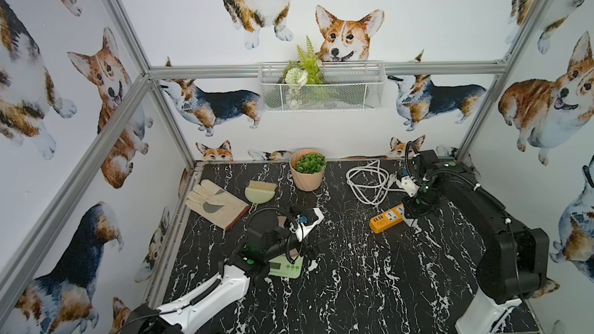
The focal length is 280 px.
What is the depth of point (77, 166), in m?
0.654
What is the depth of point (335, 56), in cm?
93.5
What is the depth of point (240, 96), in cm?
102.6
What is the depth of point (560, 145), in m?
0.789
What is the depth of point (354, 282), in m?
0.891
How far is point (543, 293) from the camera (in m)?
0.848
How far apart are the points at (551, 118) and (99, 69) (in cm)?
125.2
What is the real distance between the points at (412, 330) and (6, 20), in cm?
113.7
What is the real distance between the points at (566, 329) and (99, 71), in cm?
143.7
